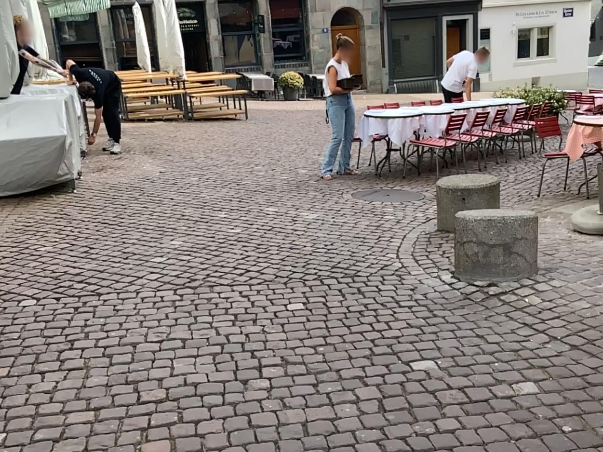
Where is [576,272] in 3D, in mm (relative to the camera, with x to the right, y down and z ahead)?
(1615, 273, 4454)

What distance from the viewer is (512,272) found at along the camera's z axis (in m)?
4.44

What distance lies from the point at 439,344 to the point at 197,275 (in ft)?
5.90

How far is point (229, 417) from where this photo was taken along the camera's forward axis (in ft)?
9.73

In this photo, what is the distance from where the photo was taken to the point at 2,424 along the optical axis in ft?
9.85

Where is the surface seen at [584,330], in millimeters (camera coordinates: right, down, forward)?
(1354, 500, 3633)

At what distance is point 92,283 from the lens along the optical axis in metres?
4.75

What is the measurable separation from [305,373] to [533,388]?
3.13 feet

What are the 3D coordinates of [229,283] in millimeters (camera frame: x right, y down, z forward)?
(-426, 343, 4633)

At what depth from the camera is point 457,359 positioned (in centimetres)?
339

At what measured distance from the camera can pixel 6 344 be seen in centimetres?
384

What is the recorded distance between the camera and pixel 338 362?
11.2 ft

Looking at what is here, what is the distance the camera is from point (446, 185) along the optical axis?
4842 millimetres

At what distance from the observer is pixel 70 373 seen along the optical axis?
3.45 meters
